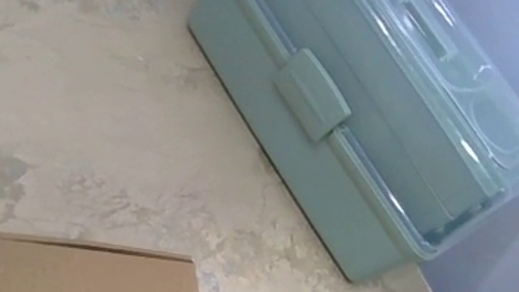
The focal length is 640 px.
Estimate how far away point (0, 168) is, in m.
0.565
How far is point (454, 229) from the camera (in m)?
0.653
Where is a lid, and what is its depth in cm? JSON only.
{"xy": [454, 149], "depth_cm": 60.8}
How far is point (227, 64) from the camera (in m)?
0.773
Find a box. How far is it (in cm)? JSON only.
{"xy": [403, 142], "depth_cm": 64.2}
